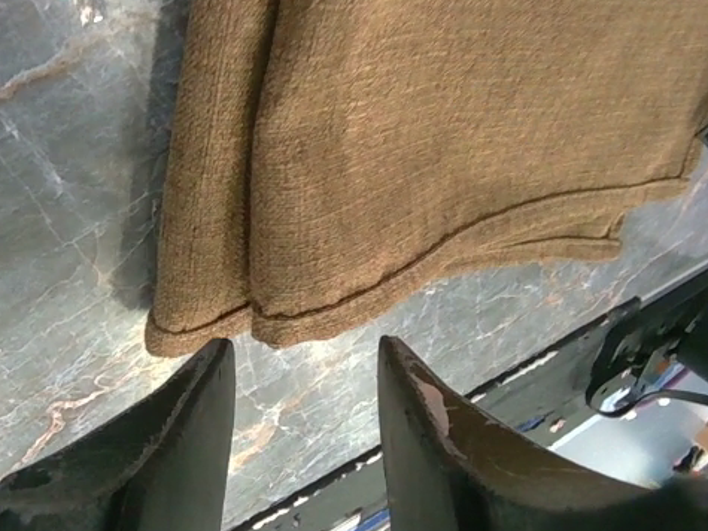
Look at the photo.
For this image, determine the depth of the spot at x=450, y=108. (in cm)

19.0 cm

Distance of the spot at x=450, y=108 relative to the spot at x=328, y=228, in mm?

53 mm

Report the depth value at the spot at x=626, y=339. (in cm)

40.1 cm

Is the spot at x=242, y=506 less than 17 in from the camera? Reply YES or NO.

YES

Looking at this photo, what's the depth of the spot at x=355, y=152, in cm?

16.8 cm

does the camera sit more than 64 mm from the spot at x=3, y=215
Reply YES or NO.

YES

